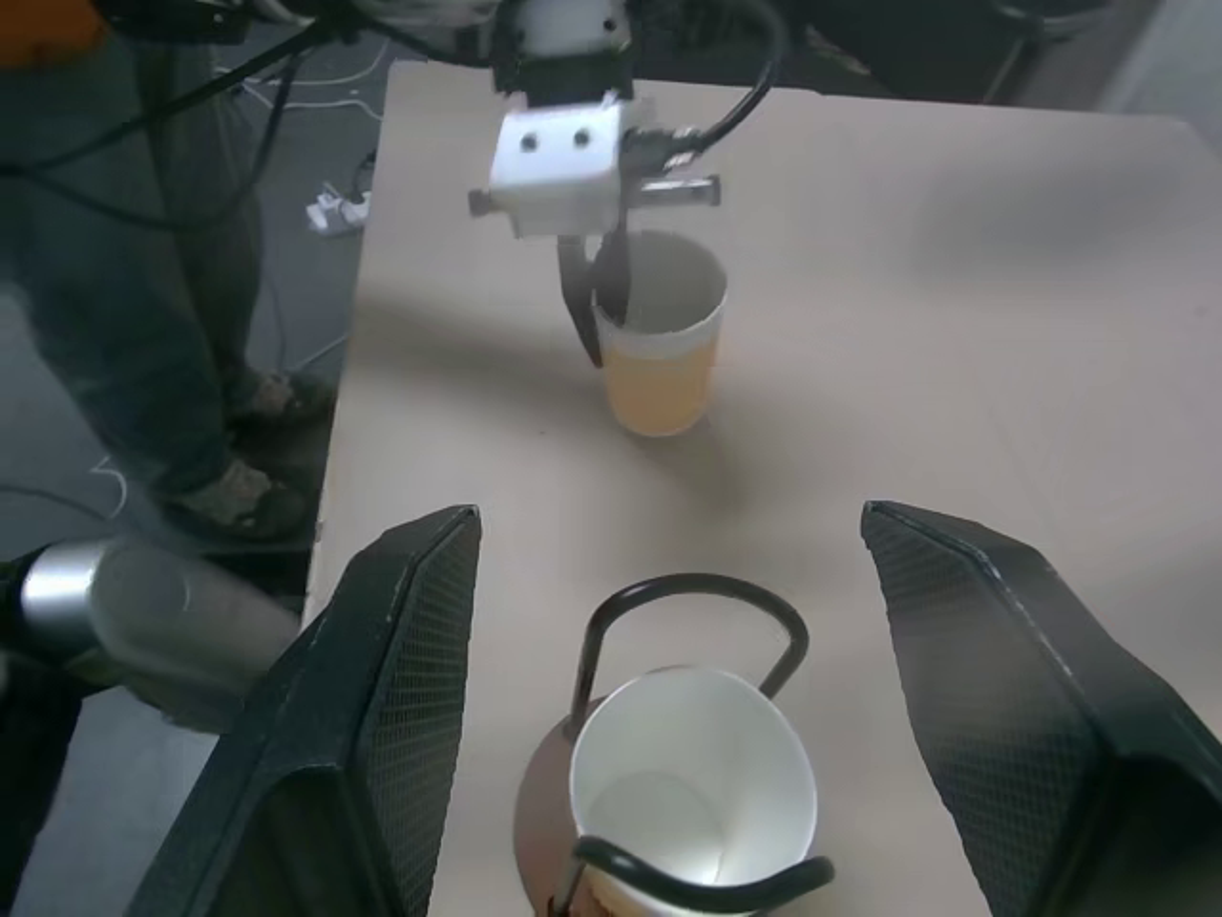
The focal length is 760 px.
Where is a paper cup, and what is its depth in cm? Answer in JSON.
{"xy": [690, 774], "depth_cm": 28.2}
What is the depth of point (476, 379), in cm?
42.9
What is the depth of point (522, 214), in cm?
25.9
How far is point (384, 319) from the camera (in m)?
0.45
